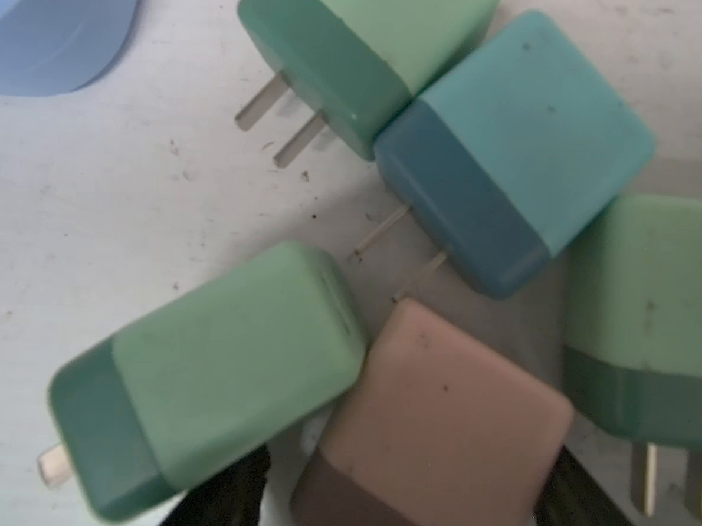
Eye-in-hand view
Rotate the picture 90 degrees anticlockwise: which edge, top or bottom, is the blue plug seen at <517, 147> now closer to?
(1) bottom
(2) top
(2) top
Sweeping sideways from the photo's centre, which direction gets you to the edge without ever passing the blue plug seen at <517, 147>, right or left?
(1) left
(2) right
(1) left
